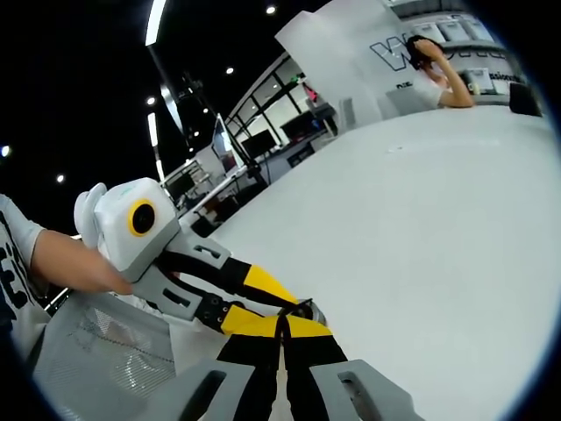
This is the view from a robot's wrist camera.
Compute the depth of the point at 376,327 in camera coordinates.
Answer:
approx. 10.5 cm
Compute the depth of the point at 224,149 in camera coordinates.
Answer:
approx. 72.9 cm
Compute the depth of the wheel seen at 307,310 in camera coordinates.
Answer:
approx. 13.1 cm
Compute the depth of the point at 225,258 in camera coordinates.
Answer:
approx. 15.3 cm
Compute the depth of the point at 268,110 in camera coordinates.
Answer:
approx. 353.9 cm
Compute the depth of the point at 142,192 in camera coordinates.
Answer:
approx. 10.4 cm
